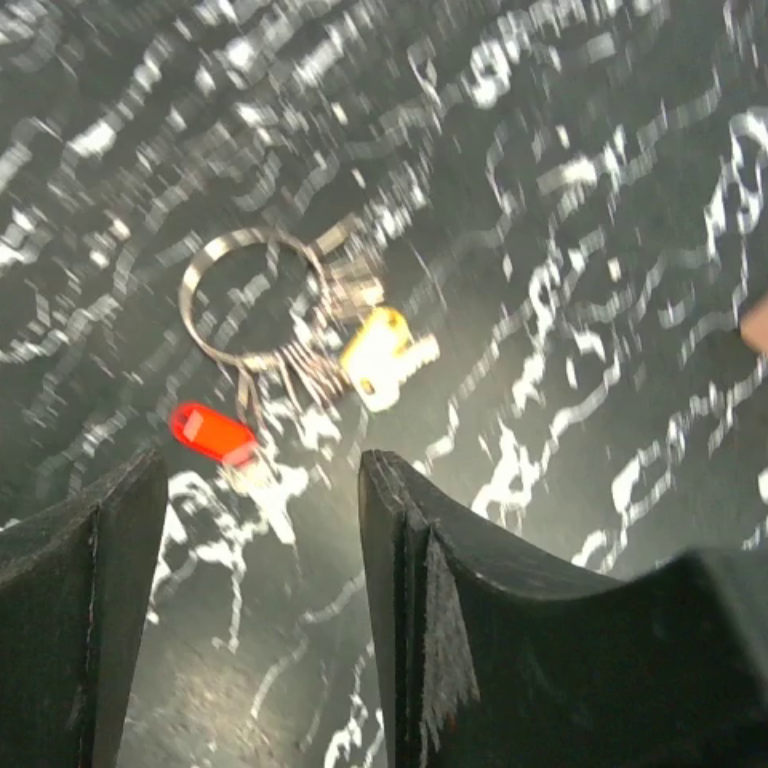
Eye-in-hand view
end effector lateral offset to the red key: 1.2 inches to the left.
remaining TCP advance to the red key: 4.4 inches.
